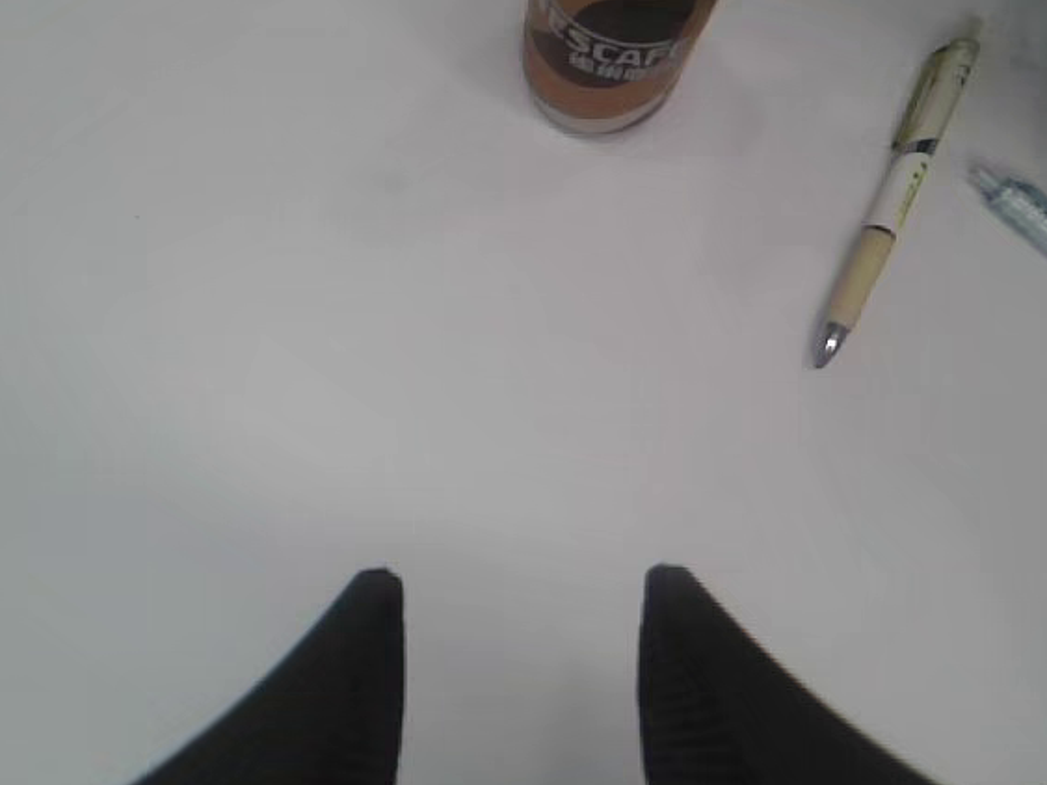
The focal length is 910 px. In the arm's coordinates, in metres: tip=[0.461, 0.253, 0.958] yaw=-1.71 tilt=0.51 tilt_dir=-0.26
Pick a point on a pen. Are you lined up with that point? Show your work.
Pen: pixel (947, 69)
Where the gripper would land: (474, 566)
Gap right in the image ≈ 0.171 m
Gap up in the image ≈ 0.182 m
Image right, in the arm's axes = (cos(yaw), sin(yaw)) = (cos(-1.71), sin(-1.71)) = (-0.139, -0.990)
Image up, in the arm's axes = (-sin(yaw), cos(yaw)) = (0.990, -0.139)
Move = gap right · image right + gap up · image up = 0.171 · (-0.139, -0.990) + 0.182 · (0.990, -0.139) = (0.156, -0.195) m
New position = tip + move = (0.461, 0.253) + (0.156, -0.195) = (0.617, 0.058) m
Length of the move = √(0.156² + (-0.195)²) = 0.250 m
Lined up (within 0.02 m)? 0.250 ≥ 0.02, so no
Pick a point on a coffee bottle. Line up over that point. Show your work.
Coffee bottle: pixel (609, 41)
Where the gripper would land: (474, 566)
Gap right in the image ≈ 0.036 m
Gap up in the image ≈ 0.155 m
Image right, in the arm's axes = (cos(yaw), sin(yaw)) = (cos(-1.71), sin(-1.71)) = (-0.139, -0.990)
Image up, in the arm's axes = (-sin(yaw), cos(yaw)) = (0.990, -0.139)
Move = gap right · image right + gap up · image up = 0.036 · (-0.139, -0.990) + 0.155 · (0.990, -0.139) = (0.148, -0.057) m
New position = tip + move = (0.461, 0.253) + (0.148, -0.057) = (0.609, 0.196) m
Length of the move = √(0.148² + (-0.057)²) = 0.159 m
Lined up already (within 0.02 m)? 0.159 ≥ 0.02, so no
